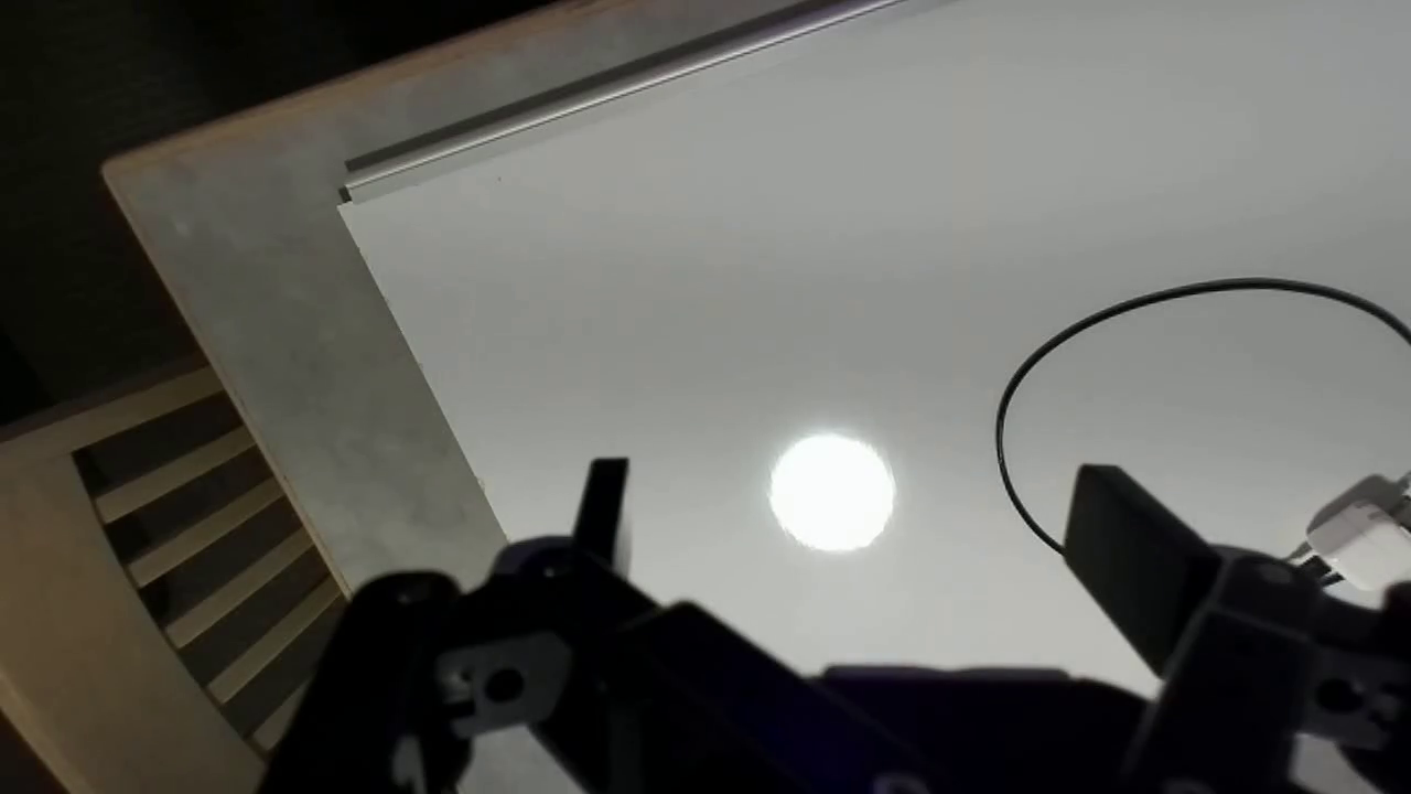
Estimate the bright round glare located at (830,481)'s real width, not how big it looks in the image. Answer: 87 mm
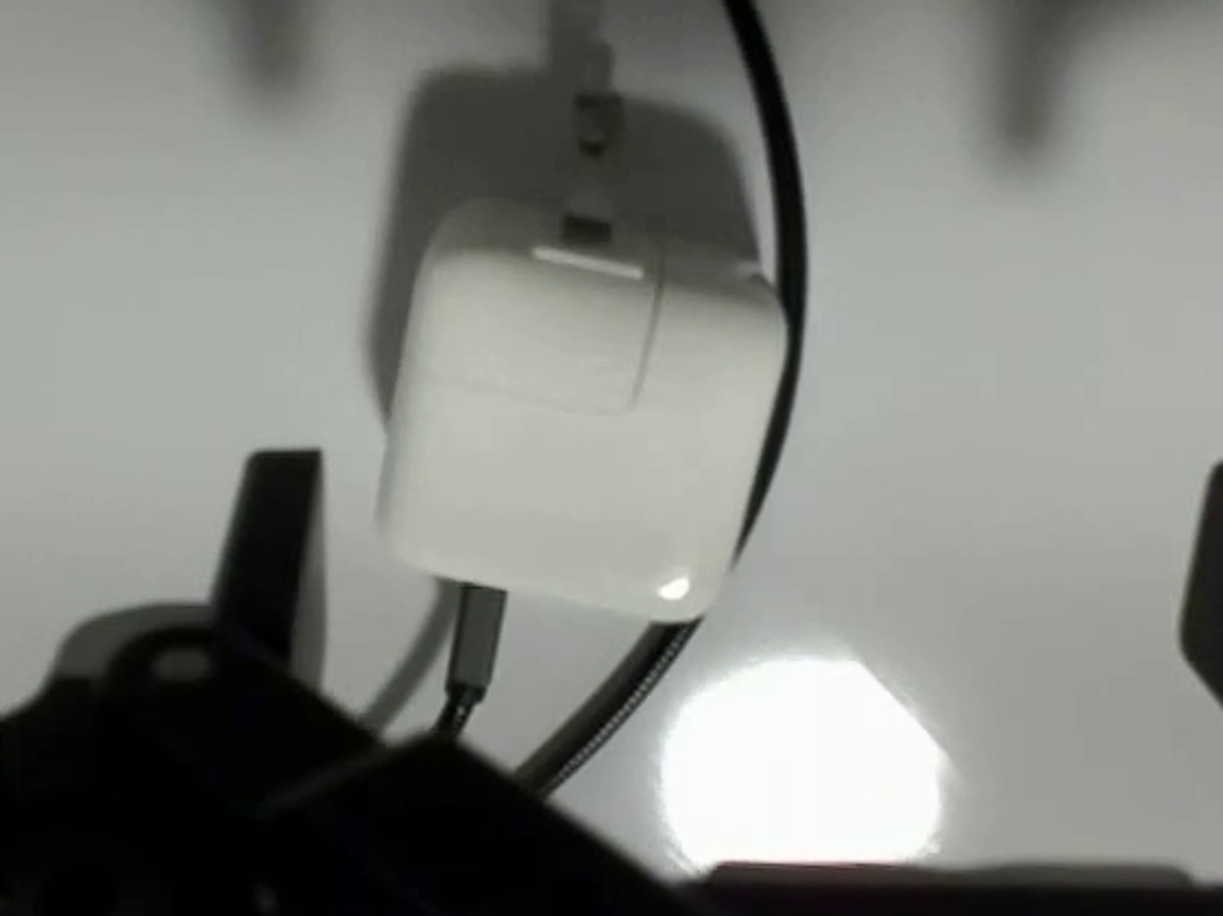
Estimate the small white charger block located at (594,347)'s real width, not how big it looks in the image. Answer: 45 mm
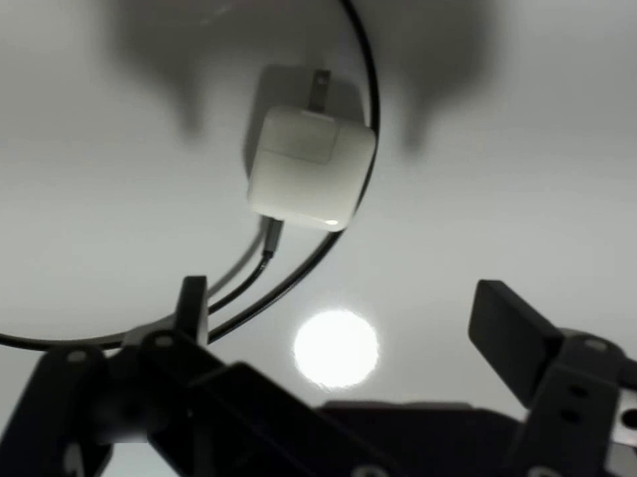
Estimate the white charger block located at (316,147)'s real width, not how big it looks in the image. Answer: 45 mm
